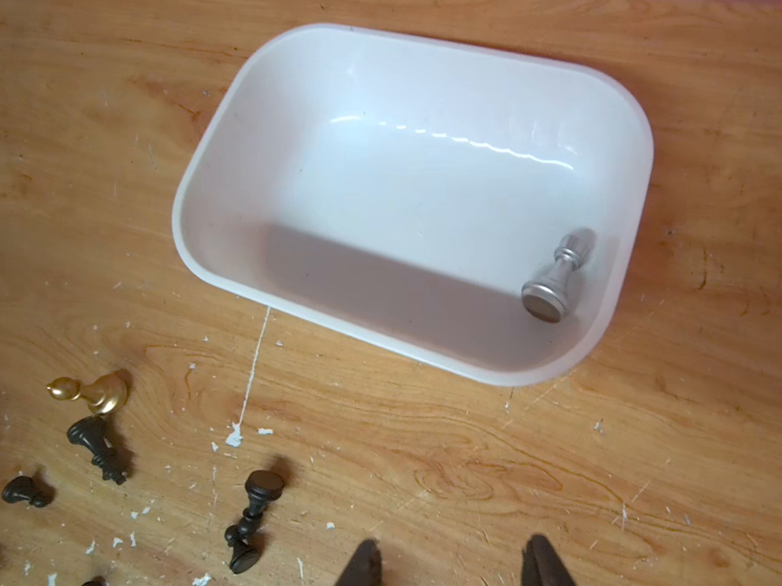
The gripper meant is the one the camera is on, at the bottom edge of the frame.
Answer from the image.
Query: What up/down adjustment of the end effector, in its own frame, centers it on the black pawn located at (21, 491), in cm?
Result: 12.3 centimeters down
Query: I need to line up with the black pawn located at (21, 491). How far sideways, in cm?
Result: 28.0 centimeters to the left
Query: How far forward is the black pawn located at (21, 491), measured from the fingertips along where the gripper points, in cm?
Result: 13.0 centimeters
